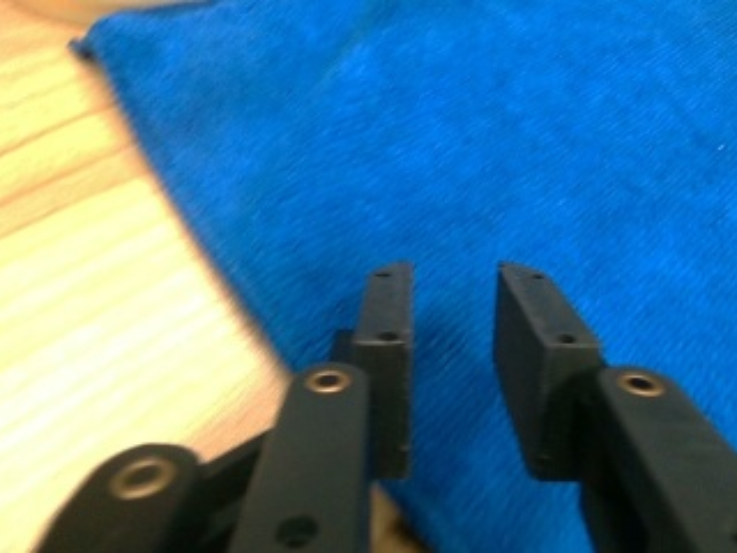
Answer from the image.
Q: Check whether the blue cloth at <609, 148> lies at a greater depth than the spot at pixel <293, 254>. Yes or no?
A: yes
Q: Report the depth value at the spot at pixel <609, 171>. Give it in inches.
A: 5.8 inches.
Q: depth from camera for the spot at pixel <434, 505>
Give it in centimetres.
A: Roughly 8.7 centimetres from the viewpoint.
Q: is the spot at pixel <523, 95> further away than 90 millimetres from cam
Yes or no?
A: yes
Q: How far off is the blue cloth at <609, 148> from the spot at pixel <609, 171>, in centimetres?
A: It comes to 1.2 centimetres.
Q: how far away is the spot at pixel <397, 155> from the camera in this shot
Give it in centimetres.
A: Maybe 13.0 centimetres.
